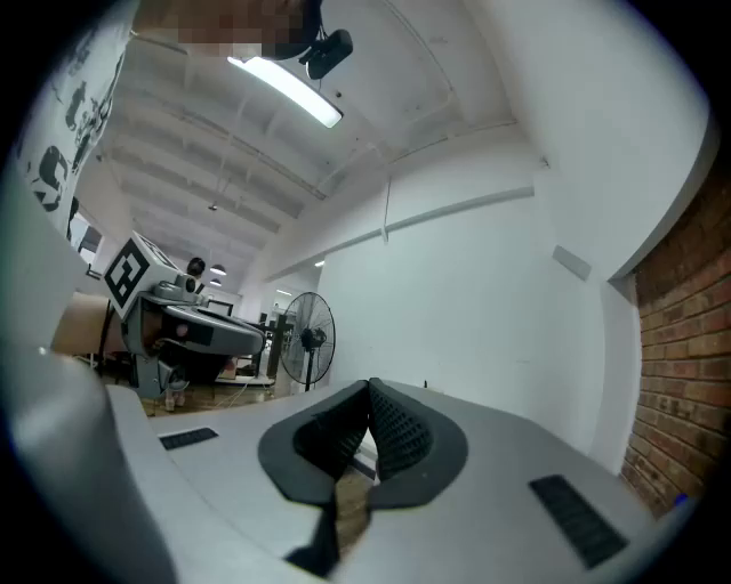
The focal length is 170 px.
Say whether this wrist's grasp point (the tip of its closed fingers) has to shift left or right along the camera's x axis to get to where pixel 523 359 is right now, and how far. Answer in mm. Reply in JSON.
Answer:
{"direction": "right", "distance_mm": 855}

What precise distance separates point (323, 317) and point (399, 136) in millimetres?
2339

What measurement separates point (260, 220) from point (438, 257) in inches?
179.93

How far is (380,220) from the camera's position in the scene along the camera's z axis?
68.27 inches

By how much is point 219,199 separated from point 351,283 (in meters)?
4.018

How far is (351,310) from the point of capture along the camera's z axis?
1.721 meters

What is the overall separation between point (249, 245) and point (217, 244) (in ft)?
4.340

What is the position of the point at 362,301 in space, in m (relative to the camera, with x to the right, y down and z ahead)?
(-0.043, 0.081, 1.656)

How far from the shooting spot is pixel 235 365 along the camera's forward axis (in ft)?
7.516

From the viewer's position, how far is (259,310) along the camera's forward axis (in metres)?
4.084

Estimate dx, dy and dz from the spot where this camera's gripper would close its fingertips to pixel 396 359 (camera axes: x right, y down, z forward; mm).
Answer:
(229, 444, 1126)

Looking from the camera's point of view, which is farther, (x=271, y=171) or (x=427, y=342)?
(x=271, y=171)

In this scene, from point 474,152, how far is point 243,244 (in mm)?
6148

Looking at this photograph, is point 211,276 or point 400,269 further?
point 211,276

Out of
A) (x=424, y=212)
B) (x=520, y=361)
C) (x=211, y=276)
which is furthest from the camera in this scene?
(x=211, y=276)

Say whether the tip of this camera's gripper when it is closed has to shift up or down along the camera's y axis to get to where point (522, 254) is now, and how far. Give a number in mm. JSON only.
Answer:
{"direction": "up", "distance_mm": 294}

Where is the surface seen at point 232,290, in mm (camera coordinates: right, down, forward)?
(-5030, -114, 5523)

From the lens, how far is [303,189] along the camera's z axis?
305.9 centimetres

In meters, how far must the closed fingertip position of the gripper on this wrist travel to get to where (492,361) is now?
1.070

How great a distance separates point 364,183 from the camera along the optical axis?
2223 millimetres

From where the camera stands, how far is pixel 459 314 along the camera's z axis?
1.036 meters

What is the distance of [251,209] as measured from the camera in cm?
367.7

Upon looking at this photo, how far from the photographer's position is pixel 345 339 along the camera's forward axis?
1.658 m

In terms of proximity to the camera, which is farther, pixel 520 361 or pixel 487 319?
pixel 487 319

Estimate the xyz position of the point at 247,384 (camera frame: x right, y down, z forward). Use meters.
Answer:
(-1.945, 1.492, 2.289)

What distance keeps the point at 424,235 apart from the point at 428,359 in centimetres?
99.3

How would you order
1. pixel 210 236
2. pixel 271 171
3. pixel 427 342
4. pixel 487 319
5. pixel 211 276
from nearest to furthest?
1. pixel 487 319
2. pixel 427 342
3. pixel 271 171
4. pixel 210 236
5. pixel 211 276
